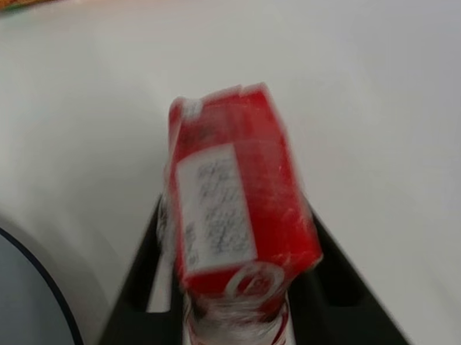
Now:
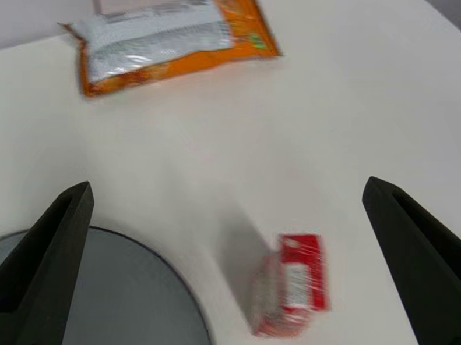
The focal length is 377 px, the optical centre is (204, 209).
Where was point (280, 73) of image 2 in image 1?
out of view
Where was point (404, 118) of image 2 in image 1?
[432, 28]
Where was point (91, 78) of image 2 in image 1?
out of view
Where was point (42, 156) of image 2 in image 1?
out of view
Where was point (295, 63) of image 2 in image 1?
out of view
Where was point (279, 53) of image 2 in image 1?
out of view
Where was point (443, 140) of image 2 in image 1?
out of view
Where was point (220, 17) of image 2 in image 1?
out of view
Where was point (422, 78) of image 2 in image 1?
out of view
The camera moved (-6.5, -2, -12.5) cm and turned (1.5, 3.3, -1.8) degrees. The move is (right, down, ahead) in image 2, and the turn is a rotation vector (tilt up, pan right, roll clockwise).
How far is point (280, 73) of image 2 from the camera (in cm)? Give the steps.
In image 1: out of view, so can't triangulate
Estimated depth ≈ 43.1 cm
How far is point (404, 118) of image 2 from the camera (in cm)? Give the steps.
In image 1: (432, 28)
Lens distortion: small
Without the rotation = (432, 28) rotated by (-1.5, -3.3, 1.8) degrees = (406, 52)
Parallax in y = 52 - 118 = -66 px
Pixels from centre = 52 - 209 = -157 px
Depth = (focal length * move down - pixels from centre * move ahead) / parallax = (377 * (-2) - (-157) * (-12.5)) / (-66) = (-754 - 1962.5) / (-66) = -2716.5 / (-66) = 41.2 cm
